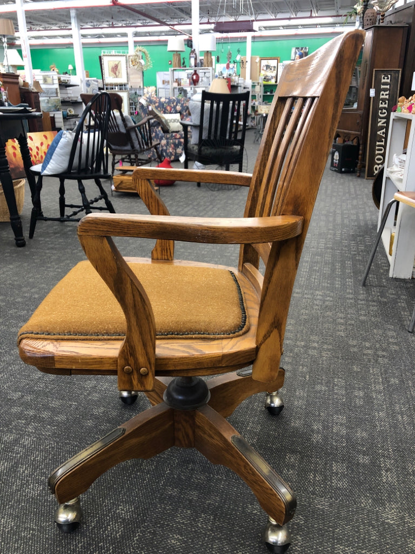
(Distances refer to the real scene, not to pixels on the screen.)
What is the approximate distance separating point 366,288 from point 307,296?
344 millimetres

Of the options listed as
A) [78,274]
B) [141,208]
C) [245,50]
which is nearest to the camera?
[78,274]

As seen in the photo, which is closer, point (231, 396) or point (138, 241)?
point (231, 396)

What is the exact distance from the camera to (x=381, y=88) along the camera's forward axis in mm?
4730

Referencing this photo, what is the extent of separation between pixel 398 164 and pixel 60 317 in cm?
236

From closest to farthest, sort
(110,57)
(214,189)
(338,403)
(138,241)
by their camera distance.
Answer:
1. (338,403)
2. (138,241)
3. (214,189)
4. (110,57)

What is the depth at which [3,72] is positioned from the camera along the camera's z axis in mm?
5750

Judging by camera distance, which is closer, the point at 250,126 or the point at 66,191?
the point at 66,191

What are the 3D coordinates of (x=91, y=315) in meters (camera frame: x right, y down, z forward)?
(-0.22, 0.07, 0.81)

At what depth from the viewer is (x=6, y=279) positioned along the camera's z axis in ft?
7.64

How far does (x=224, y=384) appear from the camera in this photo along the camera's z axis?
3.74 ft

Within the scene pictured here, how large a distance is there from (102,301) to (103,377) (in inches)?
28.1

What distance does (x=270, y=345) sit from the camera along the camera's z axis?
0.80 meters

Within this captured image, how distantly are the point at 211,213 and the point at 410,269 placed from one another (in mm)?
1918

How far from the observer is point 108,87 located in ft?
36.6

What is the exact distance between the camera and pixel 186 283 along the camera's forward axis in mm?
989

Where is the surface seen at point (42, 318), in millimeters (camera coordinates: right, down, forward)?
(-315, 80, 809)

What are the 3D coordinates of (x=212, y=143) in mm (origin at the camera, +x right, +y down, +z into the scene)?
(56, -1464, 4652)

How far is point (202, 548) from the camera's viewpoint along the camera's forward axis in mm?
908

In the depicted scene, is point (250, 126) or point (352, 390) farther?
point (250, 126)

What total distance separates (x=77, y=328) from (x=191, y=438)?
0.45 metres

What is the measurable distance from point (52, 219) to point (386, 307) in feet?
7.45

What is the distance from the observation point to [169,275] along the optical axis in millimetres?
1027
